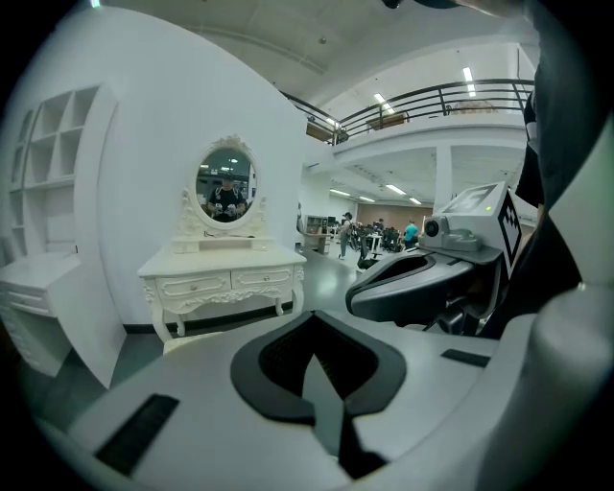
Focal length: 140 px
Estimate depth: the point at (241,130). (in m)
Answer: 0.723m.
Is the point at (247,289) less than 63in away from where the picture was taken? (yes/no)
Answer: Yes.
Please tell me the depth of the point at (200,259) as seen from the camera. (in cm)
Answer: 70.8cm.
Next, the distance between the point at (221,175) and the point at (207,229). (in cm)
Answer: 34.2cm.
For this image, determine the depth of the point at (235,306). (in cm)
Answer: 125.7cm.
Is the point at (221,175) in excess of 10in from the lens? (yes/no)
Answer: Yes.
